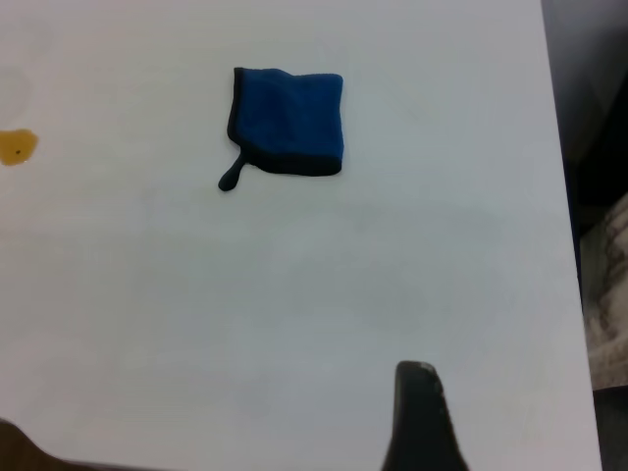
**Question:** Estimate how far from the lens the rag @ (287, 121) is. I need it in cm. No need to be exact.
**Answer:** around 58 centimeters

**Question:** distance from camera to point (428, 70) (cm)? No need to be exact.
**Answer:** around 63 centimeters

**Question:** Compare the depth of point (348, 127) and point (621, 74); which is closer to the camera?
**Answer:** point (348, 127)

**Question:** Compared with point (237, 130), is point (205, 315) closer to the camera? Yes or no?
**Answer:** yes

